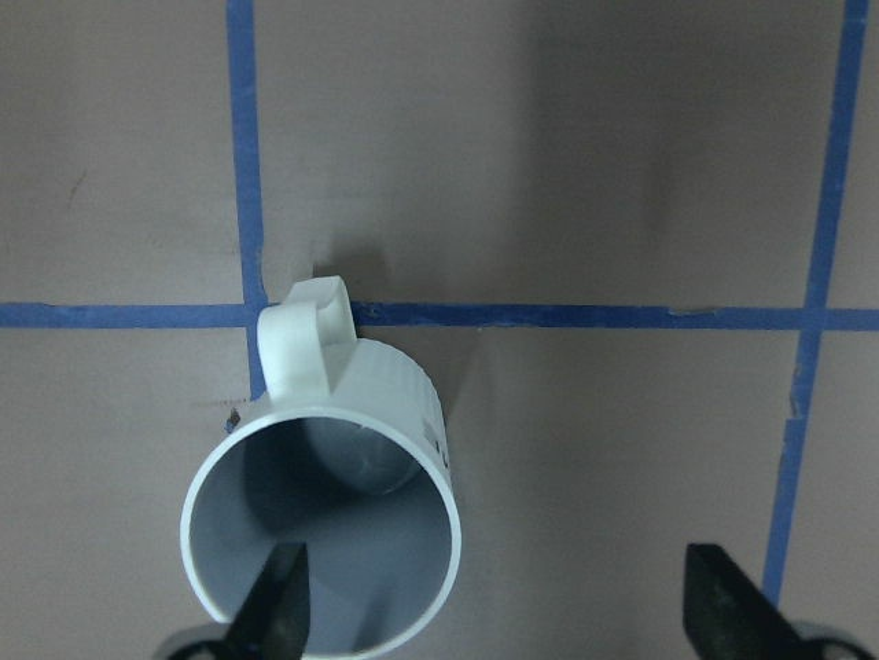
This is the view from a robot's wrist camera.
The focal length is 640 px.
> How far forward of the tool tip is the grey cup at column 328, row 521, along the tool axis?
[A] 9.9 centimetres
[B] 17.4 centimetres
A
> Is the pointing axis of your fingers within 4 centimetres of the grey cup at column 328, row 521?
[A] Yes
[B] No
B
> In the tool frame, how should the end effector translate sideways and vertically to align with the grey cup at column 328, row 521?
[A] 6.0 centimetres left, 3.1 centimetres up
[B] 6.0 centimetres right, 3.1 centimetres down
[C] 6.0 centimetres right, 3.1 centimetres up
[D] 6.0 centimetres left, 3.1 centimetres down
D
